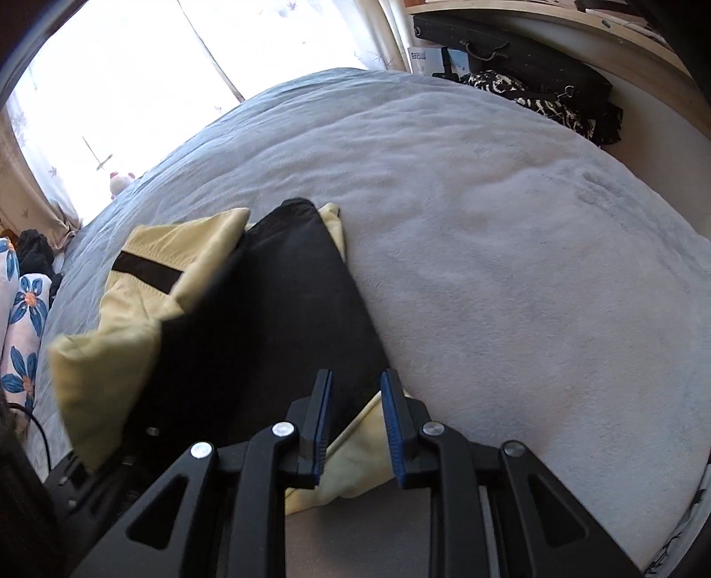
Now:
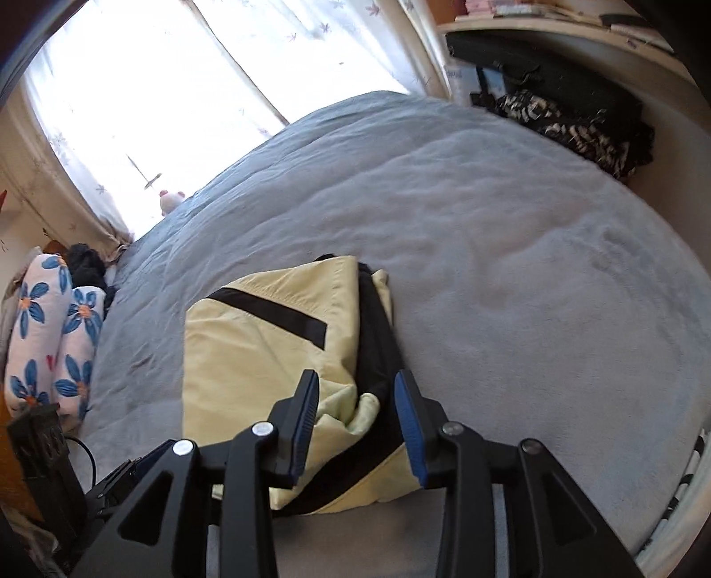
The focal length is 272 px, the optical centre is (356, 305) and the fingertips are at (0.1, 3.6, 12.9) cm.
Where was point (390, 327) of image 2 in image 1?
[343, 261]
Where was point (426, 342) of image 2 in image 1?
[393, 273]
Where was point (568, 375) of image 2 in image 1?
[581, 300]
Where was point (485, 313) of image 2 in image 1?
[466, 238]
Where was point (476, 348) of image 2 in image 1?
[460, 275]
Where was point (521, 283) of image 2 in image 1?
[503, 210]
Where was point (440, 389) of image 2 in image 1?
[418, 328]
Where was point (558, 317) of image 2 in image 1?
[556, 240]
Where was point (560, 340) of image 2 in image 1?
[563, 264]
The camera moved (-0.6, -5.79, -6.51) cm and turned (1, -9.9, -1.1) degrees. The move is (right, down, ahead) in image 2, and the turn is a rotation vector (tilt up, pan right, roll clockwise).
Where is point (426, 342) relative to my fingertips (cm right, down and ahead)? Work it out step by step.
In image 1: (393, 273)
Lens distortion: small
Corrected for the turn = (393, 273) rotated by (-1, 9.9, 1.1) degrees = (443, 278)
Disparity in y = 278 - 342 = -64 px
Pixels from centre = 278 - 305 = -27 px
Depth = (focal length × move down - pixels from centre × move ahead) / disparity = (272 × (-5.79) - (-27) × (-6.51)) / (-64) = (-1574.88 - 175.77) / (-64) = -1750.65 / (-64) = 27.4 cm
Right of the camera ≈ 7.2 cm
Down from the camera ≈ 3.8 cm
From the fingertips = (right, down, depth) - fingertips = (7.2, 3.8, 27.4) - (0.1, 3.6, 12.9) = (7.1, 0.2, 14.5) cm
Between the fingers? no
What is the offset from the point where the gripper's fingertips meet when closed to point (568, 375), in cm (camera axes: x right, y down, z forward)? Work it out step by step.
In image 1: (581, 300)
Lens distortion: significant, but it mostly cancels in the depth
Corrected for the turn = (581, 300) rotated by (-1, 9.9, 1.1) degrees = (674, 310)
Disparity in x = 674 - 568 = 106 px
Pixels from centre = 674 - 356 = 318 px
Depth = (focal length × move right - pixels from centre × move ahead) / disparity = (272 × (-0.6) - 318 × (-6.51)) / 106 = (-163.2 - (-2070.18)) / 106 = 1906.98 / 106 = 18.0 cm
Right of the camera ≈ 18.7 cm
Down from the camera ≈ 6.1 cm
From the fingertips = (right, down, depth) - fingertips = (18.7, 6.1, 18.0) - (0.1, 3.6, 12.9) = (18.6, 2.5, 5.1) cm
Between the fingers? no
